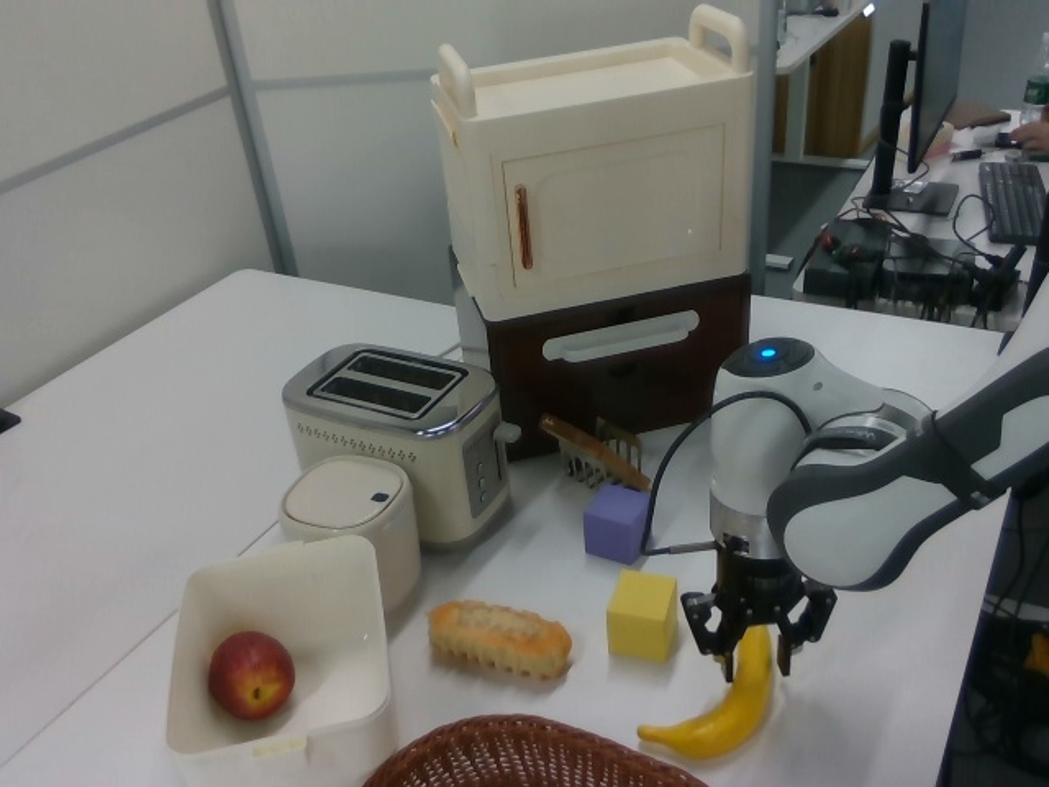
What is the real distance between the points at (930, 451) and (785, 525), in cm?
11.6
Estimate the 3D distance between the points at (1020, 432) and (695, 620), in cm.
38.5
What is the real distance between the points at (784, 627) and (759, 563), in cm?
10.3
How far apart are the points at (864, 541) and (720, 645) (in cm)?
30.1
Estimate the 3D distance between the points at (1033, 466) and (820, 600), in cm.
33.6
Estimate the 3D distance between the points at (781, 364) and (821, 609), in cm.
28.1
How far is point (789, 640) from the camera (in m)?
0.936
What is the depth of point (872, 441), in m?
0.721
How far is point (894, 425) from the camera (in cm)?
73.9
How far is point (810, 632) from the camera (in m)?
0.933
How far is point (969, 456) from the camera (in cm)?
62.6
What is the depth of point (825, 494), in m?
0.685
